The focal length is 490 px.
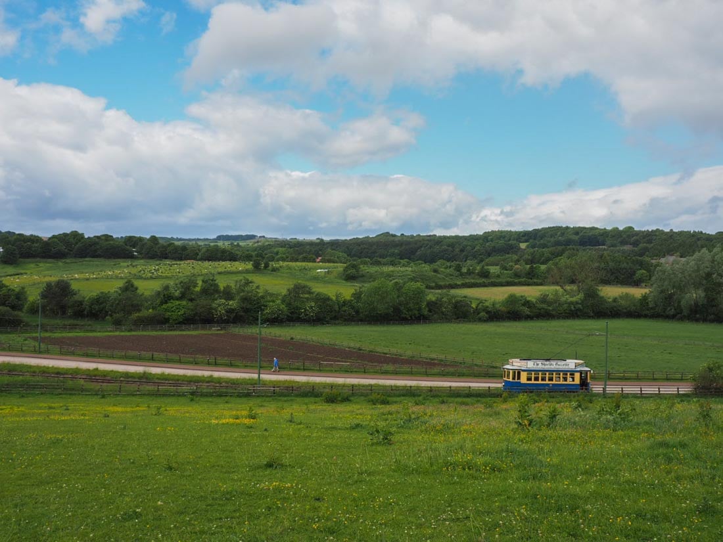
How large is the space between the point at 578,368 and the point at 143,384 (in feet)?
117

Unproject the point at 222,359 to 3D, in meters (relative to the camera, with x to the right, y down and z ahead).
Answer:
(-15.06, 9.54, 53.53)

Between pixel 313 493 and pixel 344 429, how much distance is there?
31.0 ft

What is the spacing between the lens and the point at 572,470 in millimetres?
12477

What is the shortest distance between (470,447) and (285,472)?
219 inches

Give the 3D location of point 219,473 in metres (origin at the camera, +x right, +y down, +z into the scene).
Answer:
(-3.96, 5.65, 13.80)

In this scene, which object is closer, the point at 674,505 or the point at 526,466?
the point at 674,505

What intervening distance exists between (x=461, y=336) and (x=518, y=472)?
6757cm

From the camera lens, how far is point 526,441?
52.4 ft

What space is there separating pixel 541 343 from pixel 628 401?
3866 centimetres

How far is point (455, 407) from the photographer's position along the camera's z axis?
30203 mm

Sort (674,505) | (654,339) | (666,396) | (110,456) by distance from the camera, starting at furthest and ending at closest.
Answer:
1. (654,339)
2. (666,396)
3. (110,456)
4. (674,505)

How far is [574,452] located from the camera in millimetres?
14055

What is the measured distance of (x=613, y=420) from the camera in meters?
19.4

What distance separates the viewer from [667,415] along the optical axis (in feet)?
68.6

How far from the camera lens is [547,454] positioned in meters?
14.0

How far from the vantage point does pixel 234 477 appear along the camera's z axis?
43.7 feet

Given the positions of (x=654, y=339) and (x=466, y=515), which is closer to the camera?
(x=466, y=515)

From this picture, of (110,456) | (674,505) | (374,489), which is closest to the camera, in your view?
(674,505)

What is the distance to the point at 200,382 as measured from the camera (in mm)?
41938

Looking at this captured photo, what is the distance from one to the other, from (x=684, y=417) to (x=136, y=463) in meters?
20.7

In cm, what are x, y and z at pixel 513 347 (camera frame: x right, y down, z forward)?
(2074, 1053, 6762)

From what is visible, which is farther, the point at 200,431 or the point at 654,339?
the point at 654,339
